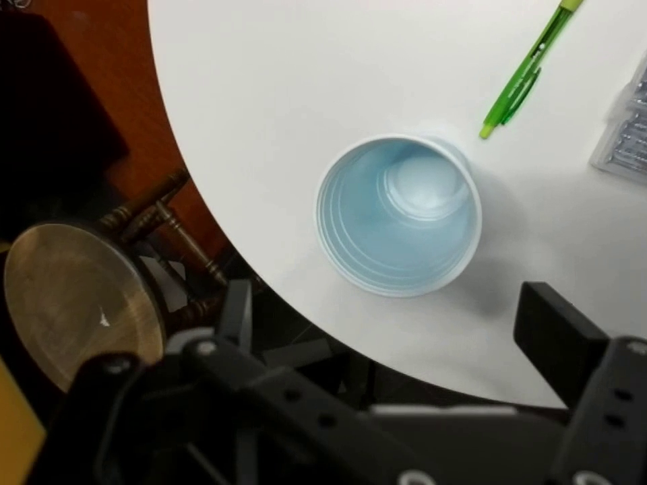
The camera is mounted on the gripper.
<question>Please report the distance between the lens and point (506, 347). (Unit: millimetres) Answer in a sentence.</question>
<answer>In camera coordinates, point (506, 347) has a depth of 407 mm.</answer>
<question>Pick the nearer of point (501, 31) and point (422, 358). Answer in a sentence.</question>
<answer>Of the two, point (501, 31) and point (422, 358), the one nearest the camera is point (501, 31).</answer>
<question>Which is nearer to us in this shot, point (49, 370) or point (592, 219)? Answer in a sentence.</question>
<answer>Of point (49, 370) and point (592, 219), the shallower in depth is point (592, 219).</answer>
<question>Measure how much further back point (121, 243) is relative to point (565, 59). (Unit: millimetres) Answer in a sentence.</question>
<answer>Point (121, 243) sits deeper in the scene than point (565, 59), by 397 mm.</answer>
